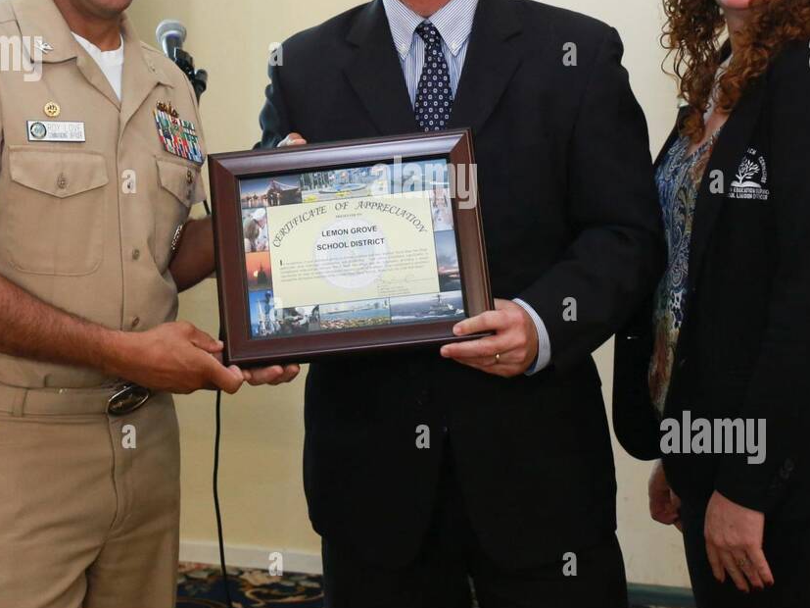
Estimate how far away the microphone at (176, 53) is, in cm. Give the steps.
Opposite edges: (162, 20), (200, 97)
Real span across the line of sight ~ 20.1 cm
Apparent span = sqrt((200 - 162)**2 + (97 - 20)**2) = 86 px
Focal length ~ 1070 px
Distance from the camera = focal length * real span / apparent span = 1070 * 20.1 / 86 = 250.1 cm
